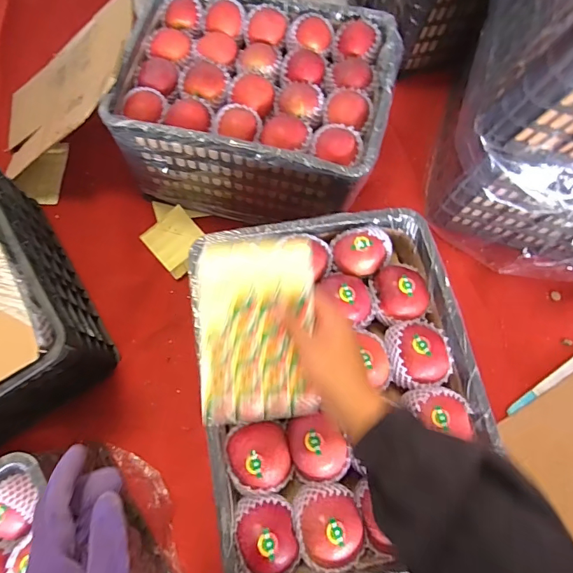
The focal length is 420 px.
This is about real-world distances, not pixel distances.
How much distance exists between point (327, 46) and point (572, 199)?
1.745 feet

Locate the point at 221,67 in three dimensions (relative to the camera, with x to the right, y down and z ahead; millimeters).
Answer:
(-130, -436, 792)

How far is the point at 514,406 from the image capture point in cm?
94.3

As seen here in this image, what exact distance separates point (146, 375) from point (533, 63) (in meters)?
0.87

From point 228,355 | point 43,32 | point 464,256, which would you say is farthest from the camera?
point 43,32

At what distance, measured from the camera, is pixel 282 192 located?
0.87m

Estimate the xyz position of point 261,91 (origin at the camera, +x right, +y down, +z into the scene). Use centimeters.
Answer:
(-5.0, -37.0, 76.9)

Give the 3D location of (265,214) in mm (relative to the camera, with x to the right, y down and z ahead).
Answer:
(-53, -169, 968)

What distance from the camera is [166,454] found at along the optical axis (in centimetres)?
85.2

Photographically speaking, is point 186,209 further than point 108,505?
Yes

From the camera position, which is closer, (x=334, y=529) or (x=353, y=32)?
(x=334, y=529)

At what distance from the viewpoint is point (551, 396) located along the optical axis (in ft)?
3.10

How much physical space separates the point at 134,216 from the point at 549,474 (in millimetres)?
1009

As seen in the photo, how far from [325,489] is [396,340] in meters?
0.23

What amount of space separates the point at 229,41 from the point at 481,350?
2.770 ft

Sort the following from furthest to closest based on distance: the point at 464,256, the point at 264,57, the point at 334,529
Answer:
1. the point at 464,256
2. the point at 264,57
3. the point at 334,529

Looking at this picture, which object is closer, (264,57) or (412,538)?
(412,538)

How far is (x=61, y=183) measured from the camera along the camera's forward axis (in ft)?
3.19

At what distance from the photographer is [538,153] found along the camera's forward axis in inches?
28.56

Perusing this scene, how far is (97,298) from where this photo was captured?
2.961 feet

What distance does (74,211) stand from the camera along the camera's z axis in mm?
959

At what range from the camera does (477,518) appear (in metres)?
0.33

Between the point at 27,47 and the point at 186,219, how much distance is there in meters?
0.75
